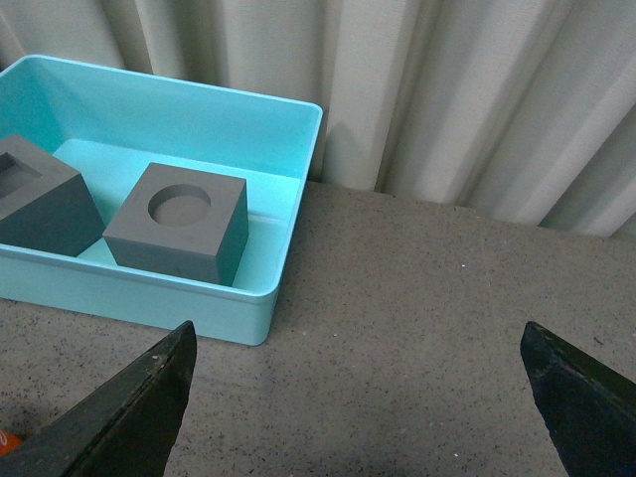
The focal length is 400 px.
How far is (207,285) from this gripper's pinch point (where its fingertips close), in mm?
177

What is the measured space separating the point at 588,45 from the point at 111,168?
0.507 meters

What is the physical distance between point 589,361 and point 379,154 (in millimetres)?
396

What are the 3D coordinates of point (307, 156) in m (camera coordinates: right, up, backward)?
(-0.010, 0.078, -0.355)

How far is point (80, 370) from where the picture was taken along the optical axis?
312mm

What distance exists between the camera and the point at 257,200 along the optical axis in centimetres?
45.0

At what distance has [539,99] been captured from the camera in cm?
41.4

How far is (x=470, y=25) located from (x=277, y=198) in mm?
256

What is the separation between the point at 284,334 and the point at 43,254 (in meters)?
0.192

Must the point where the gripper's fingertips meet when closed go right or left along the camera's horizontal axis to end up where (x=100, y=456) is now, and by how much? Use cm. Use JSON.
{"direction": "left", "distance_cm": 4.3}

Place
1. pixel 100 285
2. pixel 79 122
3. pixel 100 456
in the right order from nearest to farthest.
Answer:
pixel 100 456 < pixel 100 285 < pixel 79 122

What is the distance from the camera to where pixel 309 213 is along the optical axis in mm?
450

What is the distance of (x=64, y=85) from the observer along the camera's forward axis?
428 mm

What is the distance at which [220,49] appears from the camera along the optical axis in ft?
1.346

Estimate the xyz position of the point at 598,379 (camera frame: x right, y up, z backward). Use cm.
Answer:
(5.5, -2.6, -7.6)

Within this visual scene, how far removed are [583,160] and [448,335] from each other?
241 millimetres

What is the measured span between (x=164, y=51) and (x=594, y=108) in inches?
16.81

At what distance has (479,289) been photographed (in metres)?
0.407

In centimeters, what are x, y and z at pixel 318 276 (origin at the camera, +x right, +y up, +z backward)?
(0.0, -3.3, -39.5)

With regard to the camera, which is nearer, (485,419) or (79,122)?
(485,419)

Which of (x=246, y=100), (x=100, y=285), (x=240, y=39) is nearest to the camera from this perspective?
(x=100, y=285)

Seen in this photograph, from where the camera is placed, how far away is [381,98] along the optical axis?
0.395 metres

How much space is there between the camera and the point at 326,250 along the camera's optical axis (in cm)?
41.7

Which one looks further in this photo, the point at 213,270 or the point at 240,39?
the point at 240,39

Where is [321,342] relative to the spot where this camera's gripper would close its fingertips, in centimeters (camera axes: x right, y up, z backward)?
(-0.5, -6.5, -24.9)

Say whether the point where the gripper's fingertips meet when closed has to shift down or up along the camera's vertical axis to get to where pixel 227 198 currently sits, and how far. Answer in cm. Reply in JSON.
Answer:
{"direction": "up", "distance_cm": 6.1}

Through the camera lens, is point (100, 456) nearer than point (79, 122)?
Yes
